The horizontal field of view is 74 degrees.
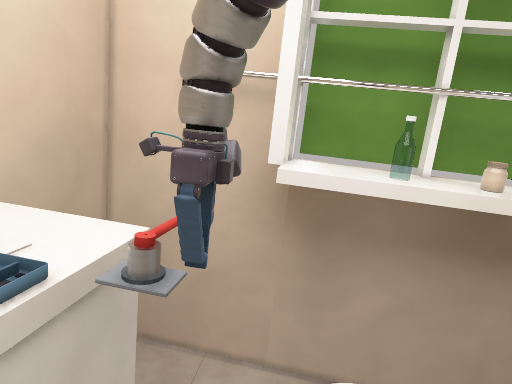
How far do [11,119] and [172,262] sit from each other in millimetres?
915

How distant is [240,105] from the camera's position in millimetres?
1490

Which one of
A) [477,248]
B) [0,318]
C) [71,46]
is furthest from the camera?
[477,248]

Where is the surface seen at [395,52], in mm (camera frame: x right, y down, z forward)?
(599, -599, 1455)

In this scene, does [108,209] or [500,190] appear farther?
[108,209]

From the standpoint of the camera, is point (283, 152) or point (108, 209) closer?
point (283, 152)

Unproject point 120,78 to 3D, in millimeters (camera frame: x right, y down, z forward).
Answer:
(-628, -526, 1569)

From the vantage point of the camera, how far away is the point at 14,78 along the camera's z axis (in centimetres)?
110.8

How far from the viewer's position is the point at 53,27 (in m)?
1.232

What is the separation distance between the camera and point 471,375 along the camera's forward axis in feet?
4.985

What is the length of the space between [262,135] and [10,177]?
94.9 cm

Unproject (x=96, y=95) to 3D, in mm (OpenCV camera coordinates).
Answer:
(-714, -432, 1516)

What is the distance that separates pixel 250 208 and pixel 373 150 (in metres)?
0.622

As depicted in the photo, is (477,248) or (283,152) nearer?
(283,152)

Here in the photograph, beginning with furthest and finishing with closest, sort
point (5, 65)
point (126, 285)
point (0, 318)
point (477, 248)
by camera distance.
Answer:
point (477, 248), point (5, 65), point (126, 285), point (0, 318)

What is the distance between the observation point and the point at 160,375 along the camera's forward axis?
157.0 centimetres

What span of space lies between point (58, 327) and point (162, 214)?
42.25 inches

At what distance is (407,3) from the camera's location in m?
1.413

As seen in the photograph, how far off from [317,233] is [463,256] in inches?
24.16

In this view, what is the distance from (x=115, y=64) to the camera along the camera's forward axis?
1.561 m

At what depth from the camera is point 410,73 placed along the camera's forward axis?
145.9cm

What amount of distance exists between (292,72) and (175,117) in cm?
63.3

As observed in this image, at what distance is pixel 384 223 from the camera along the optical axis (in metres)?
1.468
